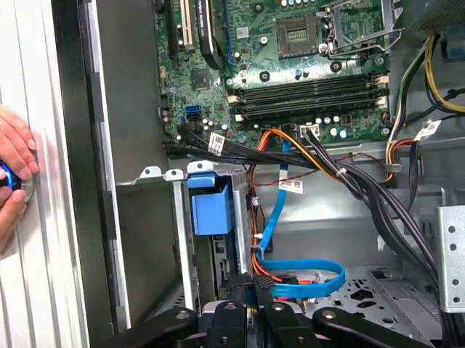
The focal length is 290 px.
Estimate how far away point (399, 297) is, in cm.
26.6
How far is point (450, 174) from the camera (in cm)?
20.4
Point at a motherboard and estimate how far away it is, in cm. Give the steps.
Pixel: (249, 67)
Edge pixels: (159, 73), (386, 73)
Span in the image = 386 - 159 = 227 px
True span ~ 24.3 cm
Distance from the camera = focal length * true span / span in the image = 290 * 24.3 / 227 = 31.0 cm
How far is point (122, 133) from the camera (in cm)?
23.5
